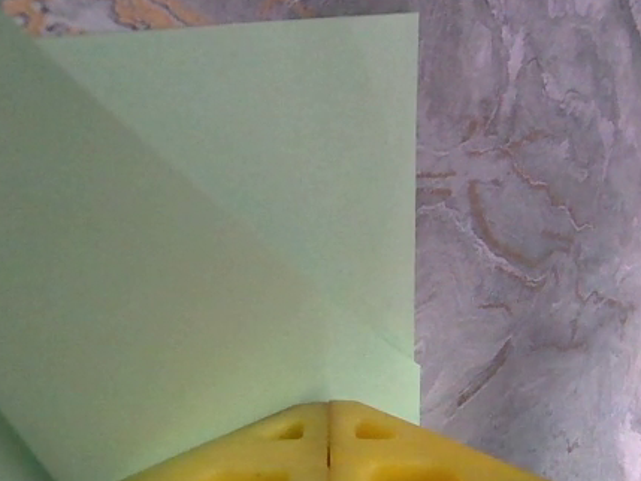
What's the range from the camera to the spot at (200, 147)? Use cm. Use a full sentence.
The spot at (200, 147) sits 6.7 centimeters from the camera.

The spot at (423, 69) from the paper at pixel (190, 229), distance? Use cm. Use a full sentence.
The distance from the spot at (423, 69) to the paper at pixel (190, 229) is 4.8 centimeters.

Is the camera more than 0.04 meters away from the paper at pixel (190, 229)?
Yes

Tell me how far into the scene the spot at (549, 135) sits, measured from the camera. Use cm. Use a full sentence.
From the viewpoint of this photo, the spot at (549, 135) is 13.3 centimeters away.

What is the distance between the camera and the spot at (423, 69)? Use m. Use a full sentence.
The depth of the spot at (423, 69) is 0.094 meters.

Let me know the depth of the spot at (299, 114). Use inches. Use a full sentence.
The z-distance from the camera to the spot at (299, 114) is 3.0 inches.

